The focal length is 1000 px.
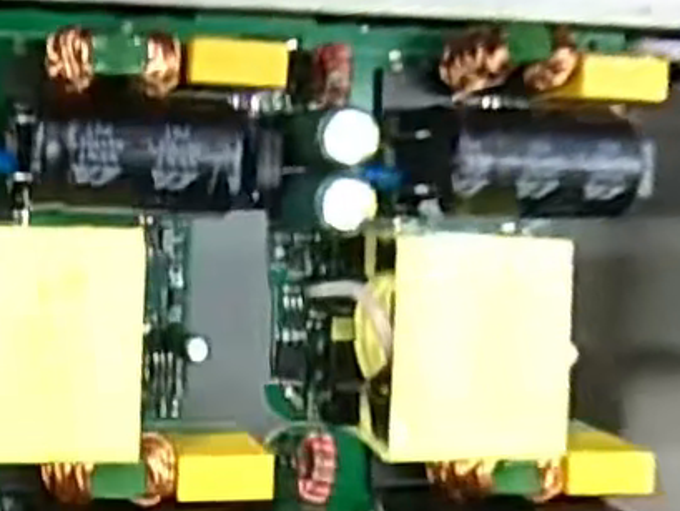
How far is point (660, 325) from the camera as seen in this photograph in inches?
11.21

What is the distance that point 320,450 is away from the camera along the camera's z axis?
14.4 cm

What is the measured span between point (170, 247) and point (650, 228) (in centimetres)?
17.3

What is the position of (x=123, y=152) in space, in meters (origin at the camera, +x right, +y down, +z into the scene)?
(-0.026, -0.012, 0.119)

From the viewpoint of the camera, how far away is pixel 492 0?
0.15 m

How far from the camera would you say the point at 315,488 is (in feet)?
0.47

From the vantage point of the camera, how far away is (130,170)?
0.394 ft

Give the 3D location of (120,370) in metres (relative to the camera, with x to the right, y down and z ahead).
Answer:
(-0.025, 0.013, 0.116)

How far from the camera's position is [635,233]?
28.3 cm

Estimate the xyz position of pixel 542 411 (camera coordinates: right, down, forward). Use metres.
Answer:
(0.023, 0.019, 0.136)

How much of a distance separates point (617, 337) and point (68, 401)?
7.80 inches

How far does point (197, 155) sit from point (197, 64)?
13 millimetres

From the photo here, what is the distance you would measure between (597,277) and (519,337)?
0.16 meters

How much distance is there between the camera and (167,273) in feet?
0.46

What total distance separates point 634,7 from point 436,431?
0.226ft

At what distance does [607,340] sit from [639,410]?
18 mm

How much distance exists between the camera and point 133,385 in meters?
0.12

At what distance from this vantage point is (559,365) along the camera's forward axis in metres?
0.14
